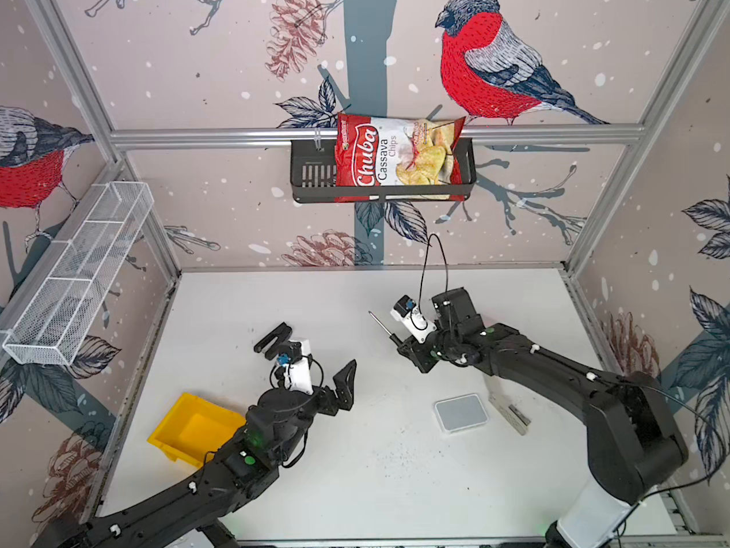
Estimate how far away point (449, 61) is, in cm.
86.8
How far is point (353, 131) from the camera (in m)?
0.874
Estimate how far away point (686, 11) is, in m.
0.780
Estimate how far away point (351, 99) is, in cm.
91.5
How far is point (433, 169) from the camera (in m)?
0.895
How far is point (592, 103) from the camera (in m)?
0.906
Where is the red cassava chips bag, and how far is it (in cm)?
(371, 150), 89.0 cm
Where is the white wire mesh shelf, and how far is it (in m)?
(46, 328), 0.710 m
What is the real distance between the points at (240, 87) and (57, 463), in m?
0.834
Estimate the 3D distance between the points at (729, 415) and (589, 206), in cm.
59.0
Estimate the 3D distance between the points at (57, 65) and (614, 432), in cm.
110.2
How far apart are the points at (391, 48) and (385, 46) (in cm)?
1.3
